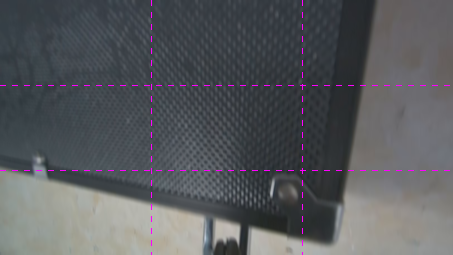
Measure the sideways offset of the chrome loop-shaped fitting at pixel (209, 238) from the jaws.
left by 0.012 m
